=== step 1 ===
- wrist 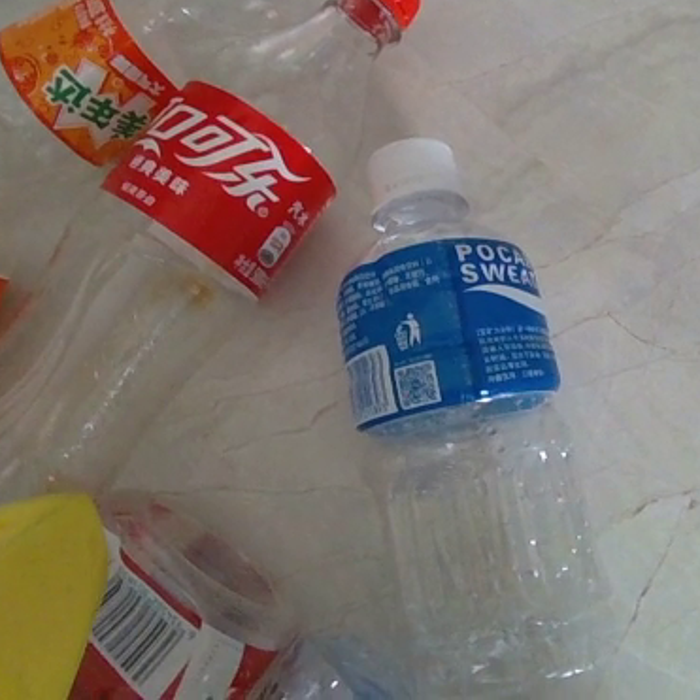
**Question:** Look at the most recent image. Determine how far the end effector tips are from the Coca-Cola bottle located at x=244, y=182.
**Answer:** 15.8 centimeters.

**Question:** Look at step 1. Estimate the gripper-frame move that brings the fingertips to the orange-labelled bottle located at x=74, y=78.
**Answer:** Left 12.9 centimeters, up 1.6 centimeters, forward 17.4 centimeters.

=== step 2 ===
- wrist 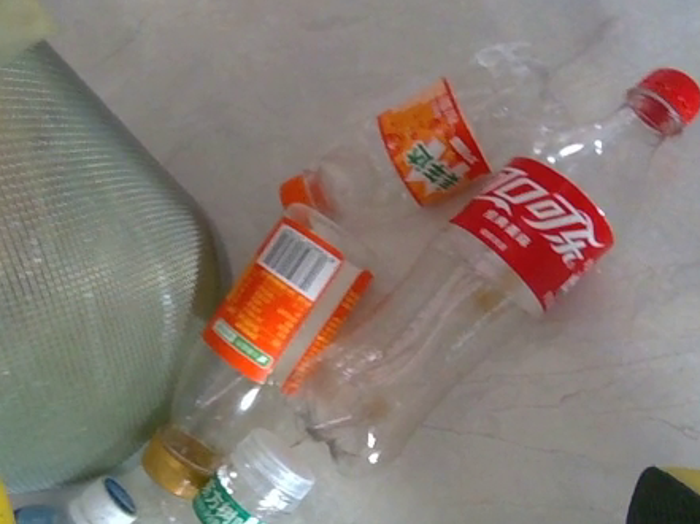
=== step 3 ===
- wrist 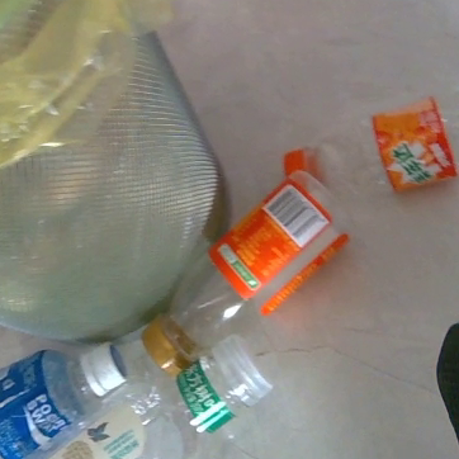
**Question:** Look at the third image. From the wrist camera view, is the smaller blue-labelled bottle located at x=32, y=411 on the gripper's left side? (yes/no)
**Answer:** Yes.

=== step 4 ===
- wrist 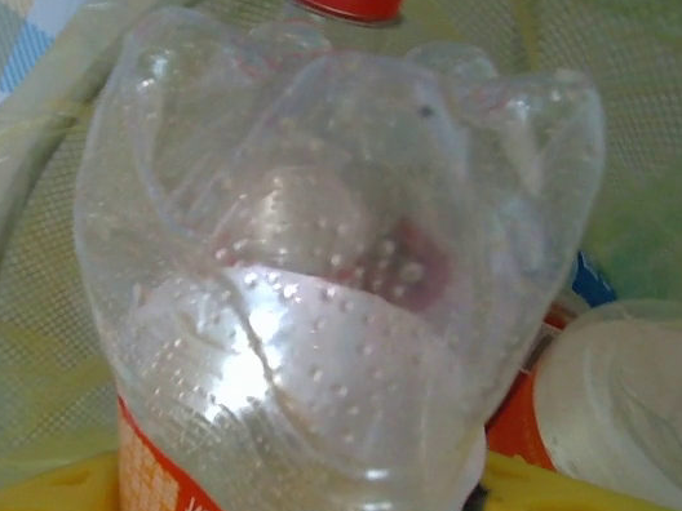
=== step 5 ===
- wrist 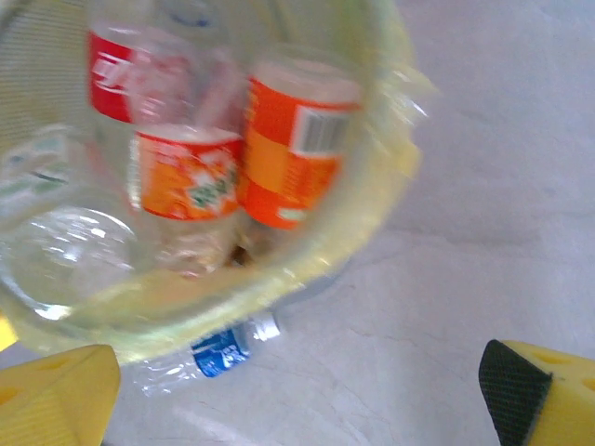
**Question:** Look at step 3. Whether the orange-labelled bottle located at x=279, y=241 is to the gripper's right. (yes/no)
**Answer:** Yes.

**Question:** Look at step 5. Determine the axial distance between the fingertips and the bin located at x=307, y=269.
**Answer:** 5.4 centimeters.

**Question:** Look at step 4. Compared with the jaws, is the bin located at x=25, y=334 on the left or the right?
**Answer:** Left.

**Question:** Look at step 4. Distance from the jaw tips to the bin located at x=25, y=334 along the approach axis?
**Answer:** 10.8 centimeters.

